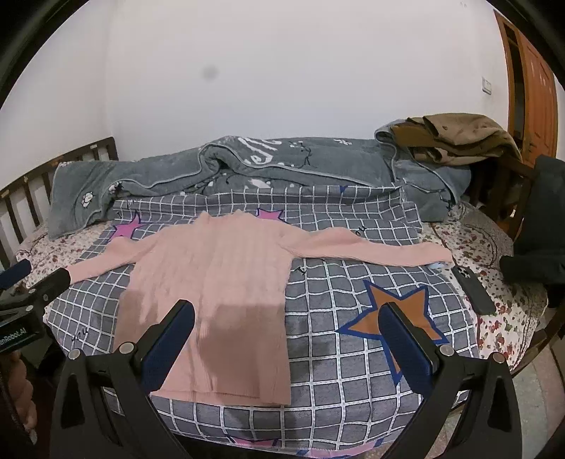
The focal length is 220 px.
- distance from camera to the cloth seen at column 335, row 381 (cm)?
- 25.5 centimeters.
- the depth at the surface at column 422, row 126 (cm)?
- 55.3 centimeters.
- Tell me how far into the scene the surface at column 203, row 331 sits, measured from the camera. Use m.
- 0.294 meters.
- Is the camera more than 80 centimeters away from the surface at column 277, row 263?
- No.
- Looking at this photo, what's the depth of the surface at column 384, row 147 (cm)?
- 66.7 centimeters.
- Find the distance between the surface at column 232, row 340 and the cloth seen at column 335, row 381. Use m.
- 0.160 meters.
